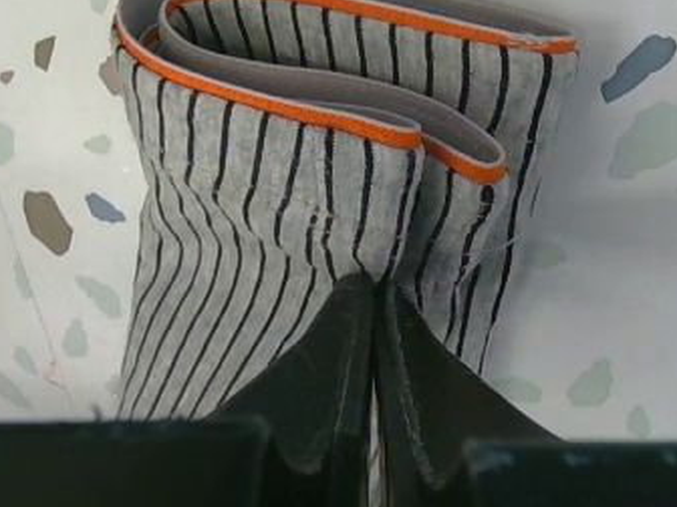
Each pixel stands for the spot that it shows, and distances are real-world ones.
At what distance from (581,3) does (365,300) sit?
0.068 meters

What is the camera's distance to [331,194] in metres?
0.139

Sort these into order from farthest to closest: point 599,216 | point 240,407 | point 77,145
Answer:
point 77,145
point 599,216
point 240,407

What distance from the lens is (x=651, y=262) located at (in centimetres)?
15.8

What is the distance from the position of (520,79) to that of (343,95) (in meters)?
0.032

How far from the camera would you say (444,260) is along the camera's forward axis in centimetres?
14.5

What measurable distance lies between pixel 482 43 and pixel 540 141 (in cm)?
2.3

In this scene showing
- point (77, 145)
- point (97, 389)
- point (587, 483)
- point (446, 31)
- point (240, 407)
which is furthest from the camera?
point (97, 389)

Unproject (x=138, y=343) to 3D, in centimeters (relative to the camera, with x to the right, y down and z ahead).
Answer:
(-4.8, 2.1, 19.6)

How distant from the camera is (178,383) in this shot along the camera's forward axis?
0.187 meters

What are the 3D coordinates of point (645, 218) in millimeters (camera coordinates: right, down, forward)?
(61, -7, 155)

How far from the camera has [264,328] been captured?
0.540ft

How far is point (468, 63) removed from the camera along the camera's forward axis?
0.139m

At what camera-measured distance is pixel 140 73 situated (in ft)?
0.457

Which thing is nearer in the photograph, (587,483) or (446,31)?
(587,483)

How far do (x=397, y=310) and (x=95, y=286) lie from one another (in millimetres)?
123

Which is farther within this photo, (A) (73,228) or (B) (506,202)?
(A) (73,228)

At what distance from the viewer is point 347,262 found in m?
0.146

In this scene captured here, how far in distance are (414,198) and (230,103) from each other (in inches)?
1.40

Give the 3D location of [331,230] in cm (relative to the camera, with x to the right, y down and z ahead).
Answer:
(-0.1, -0.4, 14.3)

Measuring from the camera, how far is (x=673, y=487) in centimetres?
3.3

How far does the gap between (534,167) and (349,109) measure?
0.136ft

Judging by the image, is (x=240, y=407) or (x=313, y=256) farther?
(x=313, y=256)
